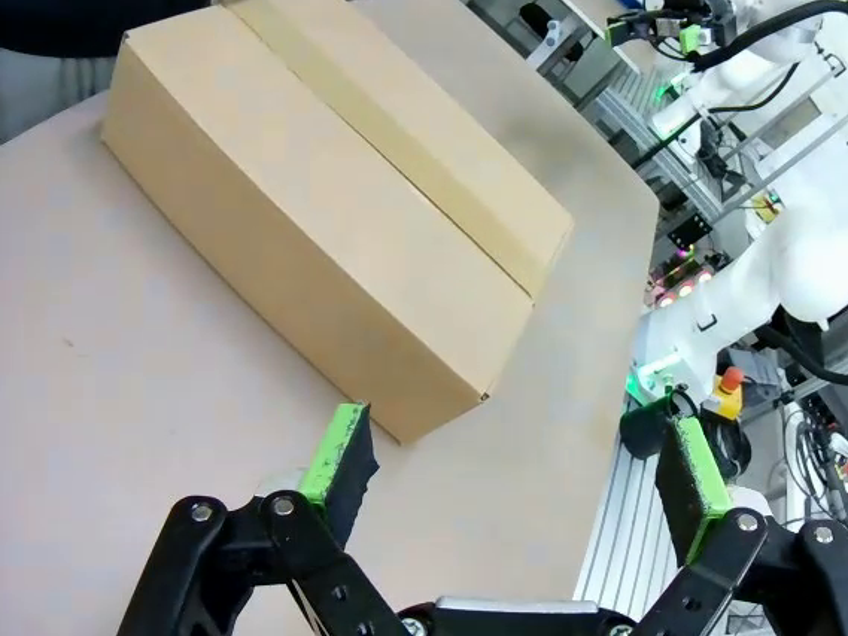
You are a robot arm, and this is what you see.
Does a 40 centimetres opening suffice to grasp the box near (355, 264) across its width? yes
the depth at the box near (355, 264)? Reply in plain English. Looking through the camera, the box near (355, 264) is about 12.6 inches away.
